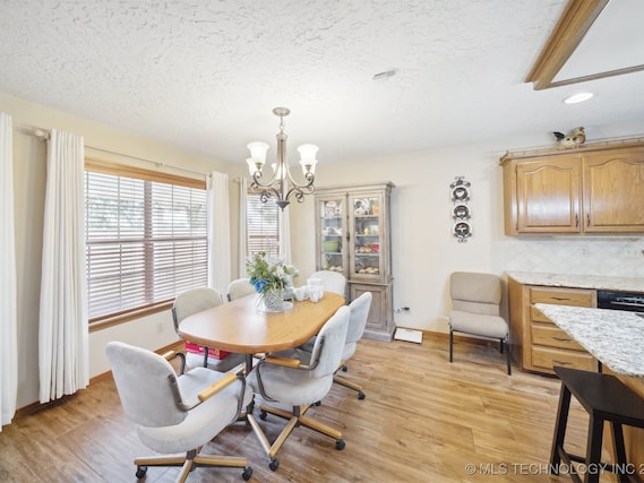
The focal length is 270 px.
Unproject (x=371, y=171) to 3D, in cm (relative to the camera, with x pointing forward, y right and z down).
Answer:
(392, 71, -102)

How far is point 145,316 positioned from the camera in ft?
9.37

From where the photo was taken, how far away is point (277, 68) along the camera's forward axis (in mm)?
1687

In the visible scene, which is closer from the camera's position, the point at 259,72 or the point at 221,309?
the point at 259,72

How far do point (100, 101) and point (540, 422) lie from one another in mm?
4205

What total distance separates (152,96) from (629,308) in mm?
4274

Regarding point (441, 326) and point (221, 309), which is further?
point (441, 326)

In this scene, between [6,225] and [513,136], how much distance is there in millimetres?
4786

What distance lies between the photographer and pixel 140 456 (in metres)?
1.68

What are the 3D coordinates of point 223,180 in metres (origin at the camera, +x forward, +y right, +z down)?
(3.62, -1.38, -0.85)

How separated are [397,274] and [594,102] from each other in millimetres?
2513

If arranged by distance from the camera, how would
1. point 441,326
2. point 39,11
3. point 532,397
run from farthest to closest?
point 441,326 > point 532,397 > point 39,11

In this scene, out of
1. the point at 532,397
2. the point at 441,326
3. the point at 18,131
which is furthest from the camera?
the point at 441,326

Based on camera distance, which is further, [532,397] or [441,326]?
[441,326]

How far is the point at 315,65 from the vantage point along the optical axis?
5.49 ft

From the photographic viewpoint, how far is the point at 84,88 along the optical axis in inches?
73.4

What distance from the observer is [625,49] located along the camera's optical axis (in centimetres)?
164

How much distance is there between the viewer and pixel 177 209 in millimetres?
3237

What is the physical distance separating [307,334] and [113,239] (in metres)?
2.29

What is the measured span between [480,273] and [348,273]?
1.62 metres

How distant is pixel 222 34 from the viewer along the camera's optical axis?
140 centimetres

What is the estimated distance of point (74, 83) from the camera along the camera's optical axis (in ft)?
5.87

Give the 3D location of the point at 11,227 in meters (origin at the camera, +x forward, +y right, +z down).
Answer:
(1.82, -2.26, -0.10)
